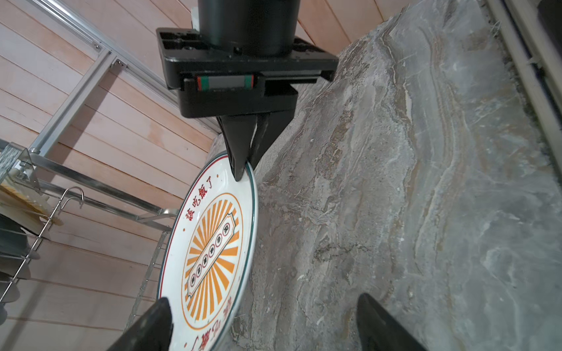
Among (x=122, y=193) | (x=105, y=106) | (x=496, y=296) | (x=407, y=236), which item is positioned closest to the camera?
(x=496, y=296)

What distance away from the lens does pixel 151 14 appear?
21.18 inches

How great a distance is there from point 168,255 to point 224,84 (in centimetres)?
21.8

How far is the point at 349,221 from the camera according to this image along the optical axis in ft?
0.95

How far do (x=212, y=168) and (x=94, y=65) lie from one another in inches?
23.49

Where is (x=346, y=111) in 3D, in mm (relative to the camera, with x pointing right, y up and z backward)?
(106, 98, -380)

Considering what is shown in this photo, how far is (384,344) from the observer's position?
0.07 m

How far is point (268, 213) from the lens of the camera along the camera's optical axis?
16.00 inches

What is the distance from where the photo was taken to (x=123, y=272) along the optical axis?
545 mm

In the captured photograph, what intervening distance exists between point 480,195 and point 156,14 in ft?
2.32

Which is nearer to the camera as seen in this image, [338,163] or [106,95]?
[338,163]

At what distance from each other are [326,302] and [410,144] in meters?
0.20

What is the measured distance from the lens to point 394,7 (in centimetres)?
46.8

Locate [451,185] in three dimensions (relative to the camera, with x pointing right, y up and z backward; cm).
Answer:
(16.9, -1.0, -23.7)

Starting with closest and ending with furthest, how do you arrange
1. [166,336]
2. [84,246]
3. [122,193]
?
1. [166,336]
2. [122,193]
3. [84,246]

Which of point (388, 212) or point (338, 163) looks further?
point (338, 163)

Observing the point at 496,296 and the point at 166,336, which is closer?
the point at 166,336

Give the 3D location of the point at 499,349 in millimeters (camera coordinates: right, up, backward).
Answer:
(156, -117, -170)

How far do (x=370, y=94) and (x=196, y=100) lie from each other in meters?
0.32

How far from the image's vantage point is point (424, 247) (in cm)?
22.8

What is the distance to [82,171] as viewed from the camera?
1.738 feet

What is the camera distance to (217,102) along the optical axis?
118 millimetres

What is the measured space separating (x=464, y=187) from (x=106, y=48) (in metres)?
0.84
